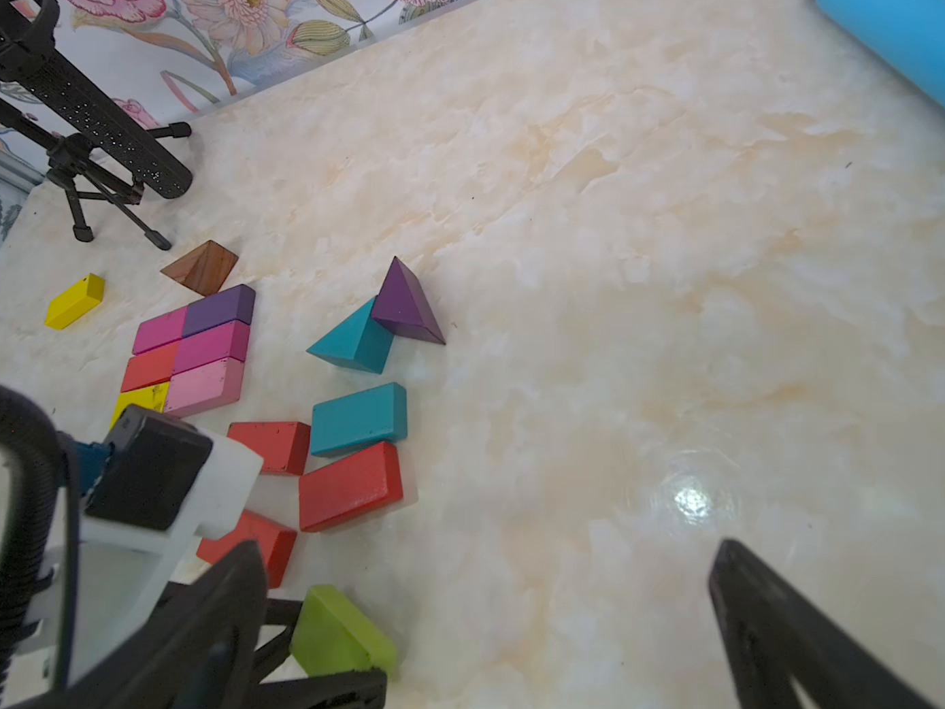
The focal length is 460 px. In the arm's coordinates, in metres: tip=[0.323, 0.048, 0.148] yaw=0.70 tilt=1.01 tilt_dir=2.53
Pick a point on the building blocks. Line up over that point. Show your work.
Building blocks: at (358, 419)
Going straight down, the gripper lands at: (602, 575)
Offset right in the image ≈ -0.134 m
Offset up in the image ≈ 0.077 m
Image right, in the arm's axes = (cos(yaw), sin(yaw)) = (cos(0.70), sin(0.70)) = (0.765, 0.644)
Image up, in the arm's axes = (-sin(yaw), cos(yaw)) = (-0.644, 0.765)
Move = offset right × image right + offset up × image up = -0.134 × (0.765, 0.644) + 0.077 × (-0.644, 0.765) = (-0.152, -0.027) m
Target = tip + move = (0.323, 0.048) + (-0.152, -0.027) = (0.171, 0.021) m
Length of the move = √((-0.152)² + (-0.027)²) = 0.154 m
Lined up already (within 0.02 m)? 0.154 ≥ 0.02, so no
